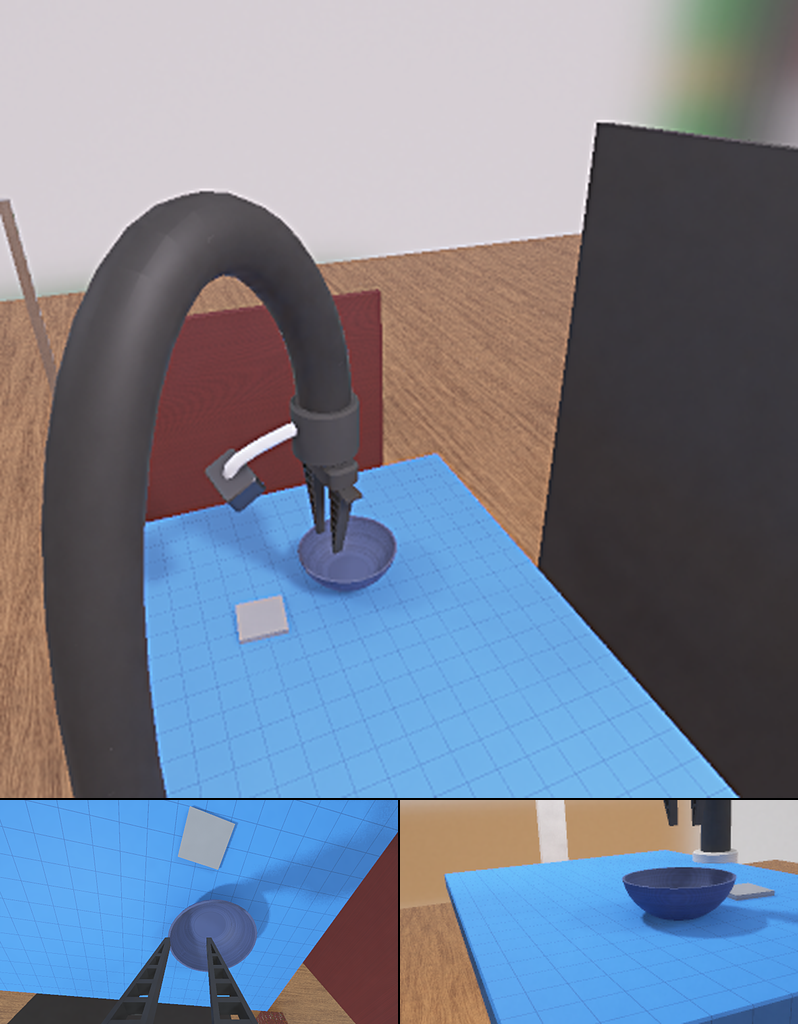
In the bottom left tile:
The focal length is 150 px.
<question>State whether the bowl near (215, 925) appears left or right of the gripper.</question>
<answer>Right.</answer>
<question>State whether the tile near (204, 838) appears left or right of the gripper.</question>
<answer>Right.</answer>
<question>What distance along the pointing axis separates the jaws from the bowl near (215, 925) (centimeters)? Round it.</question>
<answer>10 centimeters.</answer>
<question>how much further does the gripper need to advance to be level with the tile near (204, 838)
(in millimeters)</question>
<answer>96 millimeters.</answer>
